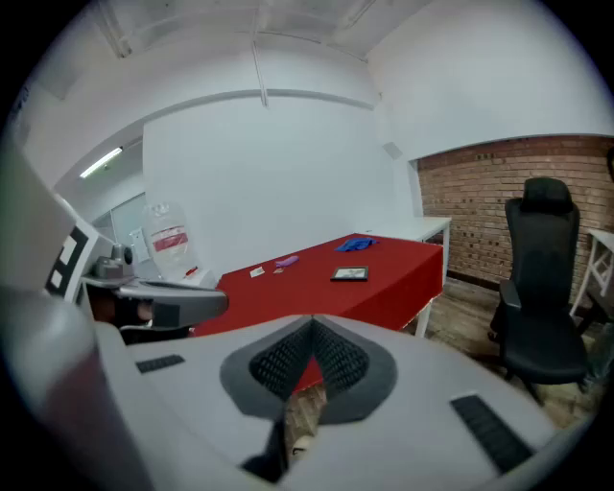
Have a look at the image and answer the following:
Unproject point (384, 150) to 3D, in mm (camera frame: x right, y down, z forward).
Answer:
(851, -1093, 1408)

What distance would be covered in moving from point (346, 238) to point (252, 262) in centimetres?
79.7

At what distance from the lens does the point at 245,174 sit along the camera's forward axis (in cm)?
95.5

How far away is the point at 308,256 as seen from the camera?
38.79 inches

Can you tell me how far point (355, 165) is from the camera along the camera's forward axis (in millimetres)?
1286

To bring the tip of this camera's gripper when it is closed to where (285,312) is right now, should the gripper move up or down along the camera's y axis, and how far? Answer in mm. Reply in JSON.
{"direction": "down", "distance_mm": 180}

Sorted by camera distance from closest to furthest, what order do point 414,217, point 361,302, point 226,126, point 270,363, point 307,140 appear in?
1. point 270,363
2. point 361,302
3. point 226,126
4. point 307,140
5. point 414,217

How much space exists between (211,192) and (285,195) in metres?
0.55

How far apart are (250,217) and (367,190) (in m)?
1.14

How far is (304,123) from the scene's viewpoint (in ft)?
3.47

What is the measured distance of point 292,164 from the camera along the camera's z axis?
1.07m

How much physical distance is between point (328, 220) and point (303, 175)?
434mm

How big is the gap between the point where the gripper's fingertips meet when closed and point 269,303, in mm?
492

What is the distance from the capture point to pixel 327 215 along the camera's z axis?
123.7cm

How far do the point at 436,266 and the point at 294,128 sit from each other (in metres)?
1.41

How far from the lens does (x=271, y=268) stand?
0.92 metres

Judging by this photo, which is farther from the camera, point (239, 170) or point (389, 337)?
point (239, 170)

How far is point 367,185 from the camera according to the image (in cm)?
136.3

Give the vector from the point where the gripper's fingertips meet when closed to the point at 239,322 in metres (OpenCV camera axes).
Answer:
(-0.245, 0.225, 0.339)

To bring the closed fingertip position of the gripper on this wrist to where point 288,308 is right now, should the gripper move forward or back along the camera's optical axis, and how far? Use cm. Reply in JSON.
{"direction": "forward", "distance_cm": 37.6}

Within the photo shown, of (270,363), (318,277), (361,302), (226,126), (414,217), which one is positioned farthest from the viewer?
(414,217)

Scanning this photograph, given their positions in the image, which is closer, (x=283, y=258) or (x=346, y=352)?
(x=346, y=352)

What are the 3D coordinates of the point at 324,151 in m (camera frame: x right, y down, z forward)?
(0.123, -0.817, 1.157)

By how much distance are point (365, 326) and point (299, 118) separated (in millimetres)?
1503

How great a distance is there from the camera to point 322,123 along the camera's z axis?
111.5 cm

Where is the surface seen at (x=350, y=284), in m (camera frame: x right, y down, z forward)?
(0.157, 0.159, 0.550)

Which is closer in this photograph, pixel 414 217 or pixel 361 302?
pixel 361 302
